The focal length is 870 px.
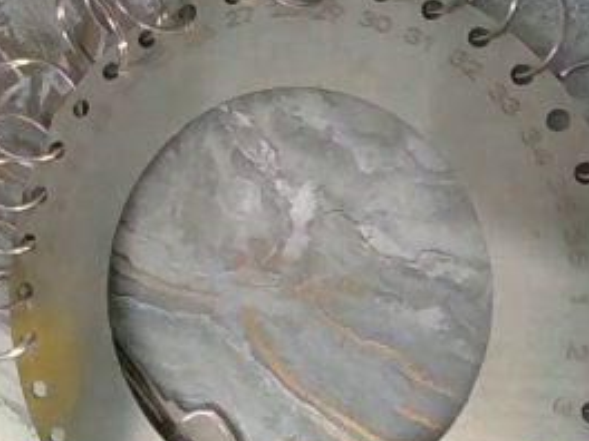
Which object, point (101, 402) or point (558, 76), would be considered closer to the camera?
point (558, 76)

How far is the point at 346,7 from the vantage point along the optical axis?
0.601 ft

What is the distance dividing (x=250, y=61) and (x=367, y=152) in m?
0.033

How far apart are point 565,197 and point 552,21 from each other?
0.115 ft

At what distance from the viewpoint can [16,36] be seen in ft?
0.703

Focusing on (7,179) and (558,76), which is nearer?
(558,76)

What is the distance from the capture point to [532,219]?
170 mm

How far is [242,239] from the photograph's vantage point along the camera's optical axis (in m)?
0.195

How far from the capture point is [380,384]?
184 mm

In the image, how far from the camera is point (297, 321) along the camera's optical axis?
0.190 m

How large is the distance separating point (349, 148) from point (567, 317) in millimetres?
57

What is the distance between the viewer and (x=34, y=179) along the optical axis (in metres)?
0.213

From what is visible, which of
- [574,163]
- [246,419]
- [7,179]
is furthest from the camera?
[7,179]

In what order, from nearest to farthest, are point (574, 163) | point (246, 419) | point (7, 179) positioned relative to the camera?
1. point (574, 163)
2. point (246, 419)
3. point (7, 179)

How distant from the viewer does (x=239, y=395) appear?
19.6 centimetres

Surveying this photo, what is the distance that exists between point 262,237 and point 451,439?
59 mm

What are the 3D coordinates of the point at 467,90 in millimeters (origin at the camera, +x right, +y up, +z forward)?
(35, 27, 174)

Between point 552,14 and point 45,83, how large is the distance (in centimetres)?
11.9

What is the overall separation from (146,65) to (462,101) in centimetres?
7.4

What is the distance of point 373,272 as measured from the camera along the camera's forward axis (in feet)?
0.604

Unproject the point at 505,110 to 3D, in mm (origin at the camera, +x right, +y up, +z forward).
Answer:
(42, 22, 171)

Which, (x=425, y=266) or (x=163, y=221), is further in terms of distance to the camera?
(x=163, y=221)

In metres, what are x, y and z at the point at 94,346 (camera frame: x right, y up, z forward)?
(-0.046, -0.029, 0.206)
